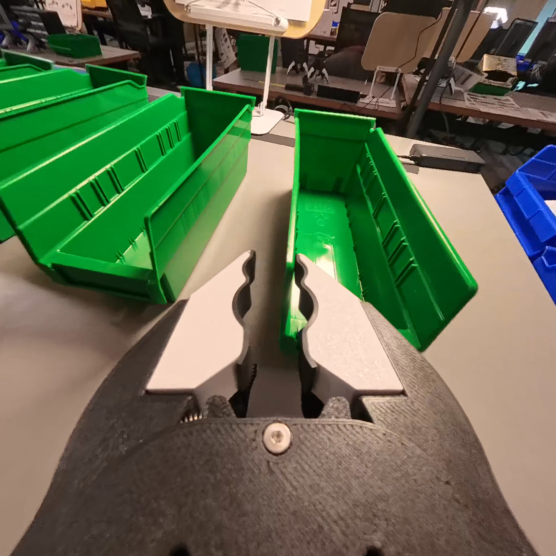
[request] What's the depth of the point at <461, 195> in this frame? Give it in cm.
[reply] Its depth is about 40.4 cm.
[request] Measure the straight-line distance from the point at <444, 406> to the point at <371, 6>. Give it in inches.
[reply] Best guess: 263.6 in.
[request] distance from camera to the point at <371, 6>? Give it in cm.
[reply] It's roughly 424.0 cm from the lens.
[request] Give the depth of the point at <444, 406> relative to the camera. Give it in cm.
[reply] I'd say 6.1 cm.
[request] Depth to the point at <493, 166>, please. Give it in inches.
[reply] Somewhere near 103.3 in.
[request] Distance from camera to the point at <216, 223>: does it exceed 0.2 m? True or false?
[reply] true
